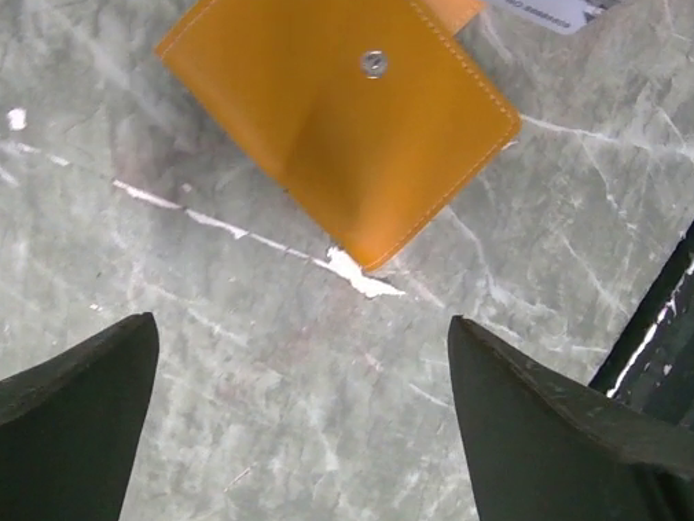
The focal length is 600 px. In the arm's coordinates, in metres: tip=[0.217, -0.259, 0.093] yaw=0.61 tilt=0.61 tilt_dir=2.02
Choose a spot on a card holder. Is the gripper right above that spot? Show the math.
Card holder: pixel (320, 62)
Going straight down, the gripper lands at: (286, 243)
Gap right in the picture ≈ 0.011 m
Gap up in the picture ≈ 0.066 m
Picture right, in the arm's axes = (cos(yaw), sin(yaw)) = (cos(0.61), sin(0.61)) = (0.820, 0.573)
Picture up, in the arm's axes = (-sin(yaw), cos(yaw)) = (-0.573, 0.820)
Move = gap right × picture right + gap up × picture up = 0.011 × (0.820, 0.573) + 0.066 × (-0.573, 0.820) = (-0.029, 0.060) m
New position = tip + move = (0.217, -0.259) + (-0.029, 0.060) = (0.188, -0.199) m
Length of the move = √((-0.029)² + 0.060²) = 0.067 m
Lined up (within 0.02 m)? 0.067 ≥ 0.02, so no
